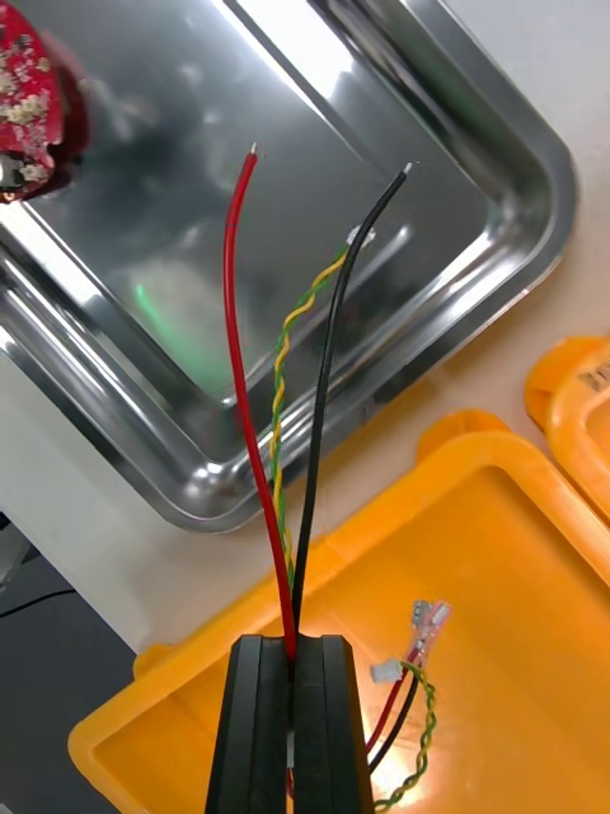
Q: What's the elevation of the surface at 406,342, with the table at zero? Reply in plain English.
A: Measured up from the table, the surface at 406,342 is at 1.5 centimeters.
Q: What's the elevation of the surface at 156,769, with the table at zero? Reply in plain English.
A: Measured up from the table, the surface at 156,769 is at 4.7 centimeters.
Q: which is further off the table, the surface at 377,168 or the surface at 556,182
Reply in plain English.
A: The one that's higher is the surface at 556,182.
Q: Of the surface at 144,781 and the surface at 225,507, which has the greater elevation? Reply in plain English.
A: Of the surface at 144,781 and the surface at 225,507, the surface at 144,781 is higher.
